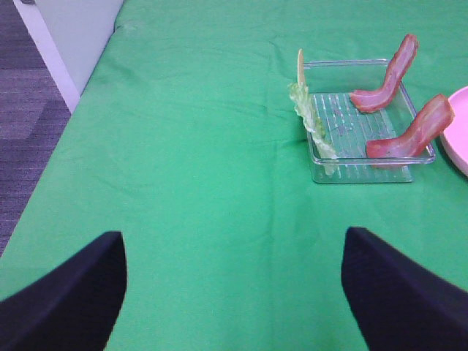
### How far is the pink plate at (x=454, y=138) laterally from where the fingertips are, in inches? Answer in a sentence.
To line the gripper up with the pink plate at (x=454, y=138), it needs to move 11.1 inches to the right.

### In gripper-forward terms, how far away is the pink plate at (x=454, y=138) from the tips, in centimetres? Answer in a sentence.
In the gripper's forward direction, the gap from the tips to the pink plate at (x=454, y=138) measures 33.1 centimetres.

